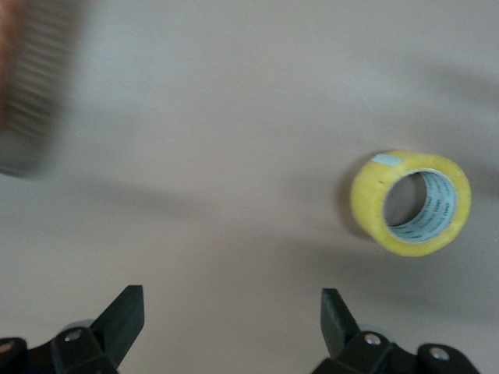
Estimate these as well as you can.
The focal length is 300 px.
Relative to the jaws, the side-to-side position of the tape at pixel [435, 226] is 21.4cm right.
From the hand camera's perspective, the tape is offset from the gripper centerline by 0.7cm up.
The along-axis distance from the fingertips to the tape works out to 17.0cm.
